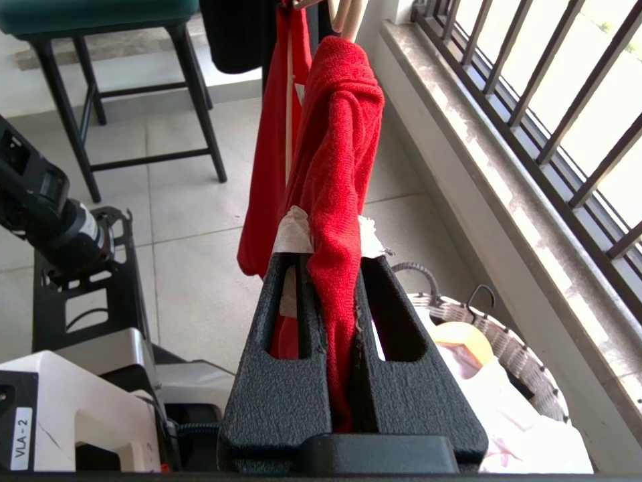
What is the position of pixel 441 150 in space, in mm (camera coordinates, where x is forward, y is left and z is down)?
(1244, -337, -254)

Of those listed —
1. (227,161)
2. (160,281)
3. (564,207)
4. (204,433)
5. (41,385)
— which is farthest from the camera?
(227,161)

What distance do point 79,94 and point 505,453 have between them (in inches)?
63.52

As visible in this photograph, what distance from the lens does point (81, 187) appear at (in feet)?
4.51

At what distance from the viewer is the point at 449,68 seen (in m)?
1.31

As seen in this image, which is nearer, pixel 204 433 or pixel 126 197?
pixel 204 433

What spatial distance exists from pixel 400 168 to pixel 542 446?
0.98 meters

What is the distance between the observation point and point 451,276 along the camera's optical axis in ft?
4.00

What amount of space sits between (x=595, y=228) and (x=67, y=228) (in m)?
0.95

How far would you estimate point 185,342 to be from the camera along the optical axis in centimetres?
107.9

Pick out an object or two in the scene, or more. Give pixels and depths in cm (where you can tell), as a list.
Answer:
- garment (339, 168)
- laundry basket (499, 341): 78.0 cm

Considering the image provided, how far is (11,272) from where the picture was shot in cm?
116.6

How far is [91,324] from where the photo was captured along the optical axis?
59.0 cm

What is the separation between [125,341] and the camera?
1.804ft

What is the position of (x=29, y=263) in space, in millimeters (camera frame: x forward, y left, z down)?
(1189, 850, 65)

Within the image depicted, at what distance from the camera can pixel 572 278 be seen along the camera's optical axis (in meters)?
0.90

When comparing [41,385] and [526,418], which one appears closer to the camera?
[41,385]

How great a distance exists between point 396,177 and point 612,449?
35.16 inches
